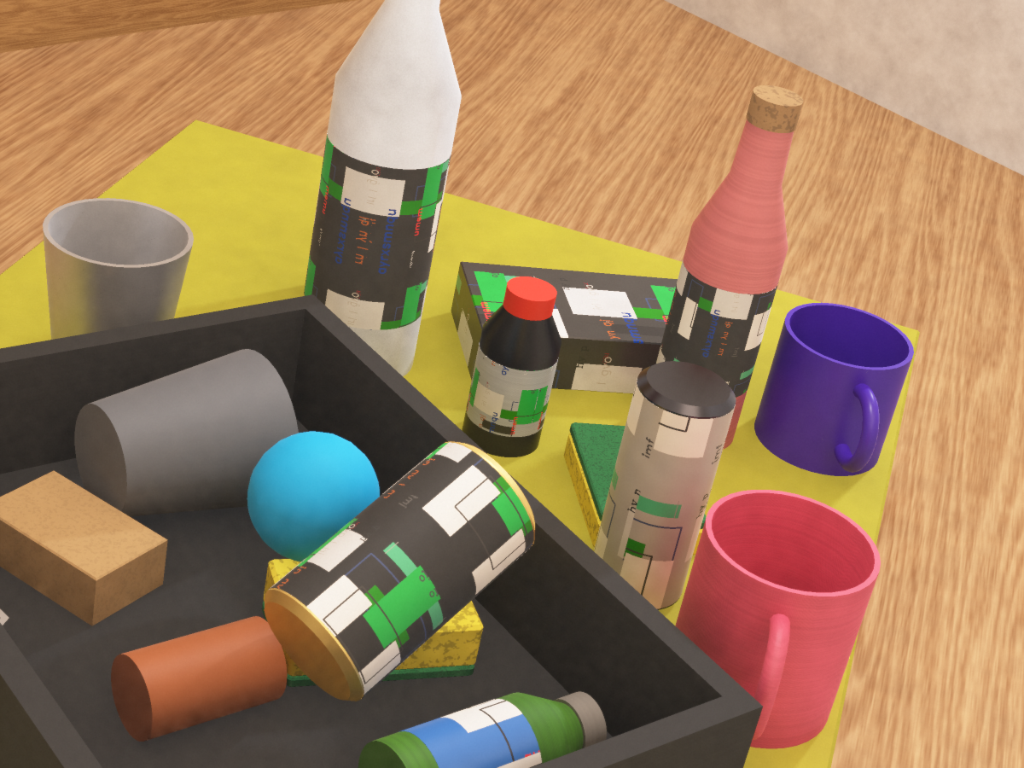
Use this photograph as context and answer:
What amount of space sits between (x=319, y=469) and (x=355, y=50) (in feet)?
0.979

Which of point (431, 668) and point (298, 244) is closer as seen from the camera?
point (431, 668)

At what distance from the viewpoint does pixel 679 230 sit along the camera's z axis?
3.396 meters

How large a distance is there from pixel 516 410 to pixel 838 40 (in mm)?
3224

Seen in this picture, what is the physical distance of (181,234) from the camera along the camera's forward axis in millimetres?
1107

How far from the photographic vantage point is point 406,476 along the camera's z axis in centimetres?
90.3

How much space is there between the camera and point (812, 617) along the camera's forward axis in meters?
0.918

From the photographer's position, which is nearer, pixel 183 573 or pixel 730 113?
pixel 183 573

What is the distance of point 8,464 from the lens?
3.400ft

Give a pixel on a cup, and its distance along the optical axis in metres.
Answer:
(184, 437), 0.979 metres

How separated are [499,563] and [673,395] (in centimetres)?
14.6

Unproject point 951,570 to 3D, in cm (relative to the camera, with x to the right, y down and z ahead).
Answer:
(60.3, 25.6, 260.6)

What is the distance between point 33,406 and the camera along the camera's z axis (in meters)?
1.026

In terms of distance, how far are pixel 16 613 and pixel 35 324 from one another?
29.1 cm

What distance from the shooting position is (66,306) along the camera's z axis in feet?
3.524

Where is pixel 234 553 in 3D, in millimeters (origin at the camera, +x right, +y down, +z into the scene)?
(-148, 91, 1014)

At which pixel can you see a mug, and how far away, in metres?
[775,620], 0.911 metres

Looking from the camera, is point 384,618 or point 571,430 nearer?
point 384,618

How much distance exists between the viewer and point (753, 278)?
113.5 centimetres
